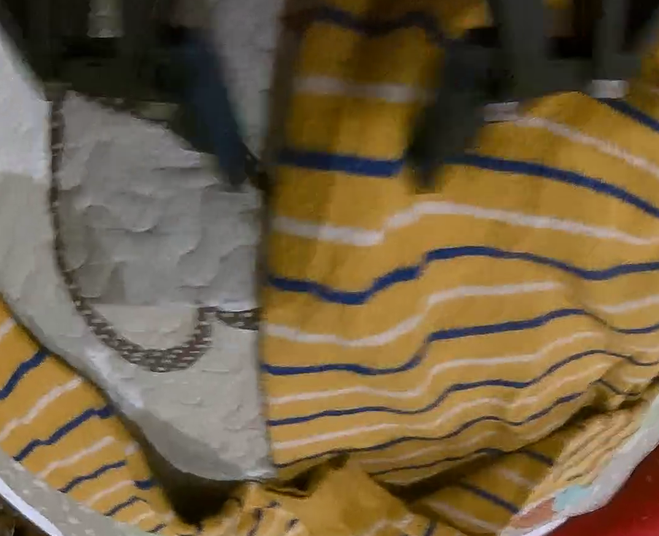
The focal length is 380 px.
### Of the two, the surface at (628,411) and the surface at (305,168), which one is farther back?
The surface at (628,411) is deeper.

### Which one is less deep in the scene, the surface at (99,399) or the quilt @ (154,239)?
That would be the quilt @ (154,239).

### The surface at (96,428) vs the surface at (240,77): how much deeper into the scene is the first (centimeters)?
Estimated 5.4 centimeters.

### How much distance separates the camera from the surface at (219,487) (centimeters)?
21.7 centimeters or so.

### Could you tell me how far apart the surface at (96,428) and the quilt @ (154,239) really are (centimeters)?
Roughly 11.9 centimeters.

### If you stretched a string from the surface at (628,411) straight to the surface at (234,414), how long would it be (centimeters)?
Around 33.7 centimeters.

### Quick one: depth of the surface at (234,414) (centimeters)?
The surface at (234,414) sits about 17.9 centimeters away.

